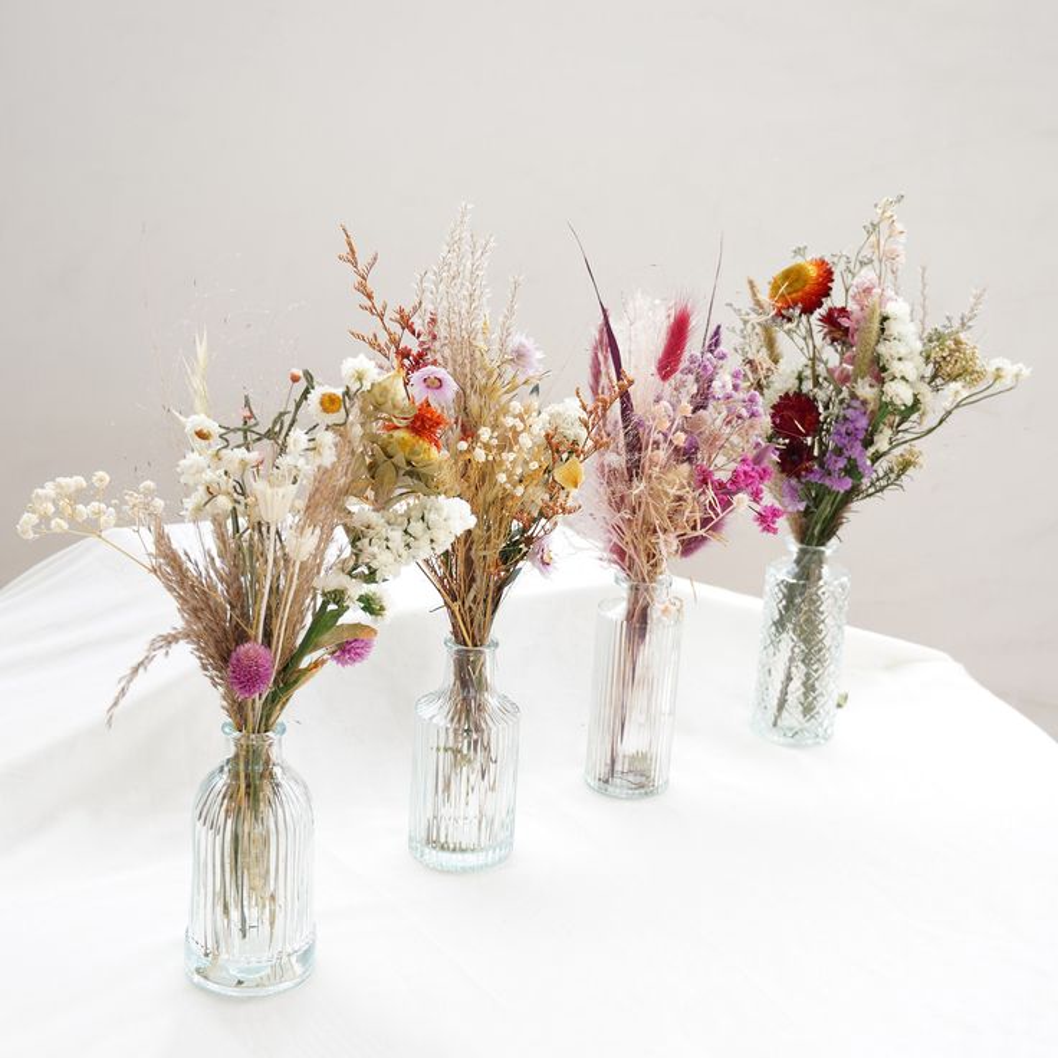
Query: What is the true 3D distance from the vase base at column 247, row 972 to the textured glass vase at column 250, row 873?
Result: Around 5.2 centimetres.
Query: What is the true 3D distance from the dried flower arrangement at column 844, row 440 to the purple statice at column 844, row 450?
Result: Around 1.1 centimetres.
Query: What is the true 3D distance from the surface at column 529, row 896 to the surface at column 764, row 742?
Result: Around 29.8 centimetres.
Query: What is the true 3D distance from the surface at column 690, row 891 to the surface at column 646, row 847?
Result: Around 5.5 centimetres.
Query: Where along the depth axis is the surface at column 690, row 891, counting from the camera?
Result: Estimated at 104.8 centimetres.
